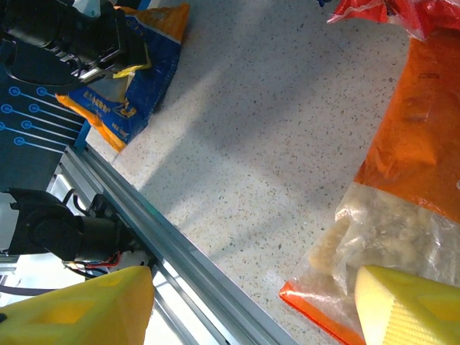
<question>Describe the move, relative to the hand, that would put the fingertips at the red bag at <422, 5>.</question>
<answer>Right: 4.1 inches, up: 3.2 inches, forward: 5.6 inches</answer>
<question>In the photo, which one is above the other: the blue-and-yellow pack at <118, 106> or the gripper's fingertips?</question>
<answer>The blue-and-yellow pack at <118, 106></answer>
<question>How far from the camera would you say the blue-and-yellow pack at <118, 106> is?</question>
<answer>17.8 inches</answer>
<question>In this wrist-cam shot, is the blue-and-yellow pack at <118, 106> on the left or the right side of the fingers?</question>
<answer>Left</answer>
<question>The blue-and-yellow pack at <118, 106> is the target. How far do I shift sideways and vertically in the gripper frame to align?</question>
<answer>Left: 7.9 inches, down: 1.8 inches</answer>
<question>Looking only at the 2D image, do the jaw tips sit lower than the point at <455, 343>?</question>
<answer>No</answer>
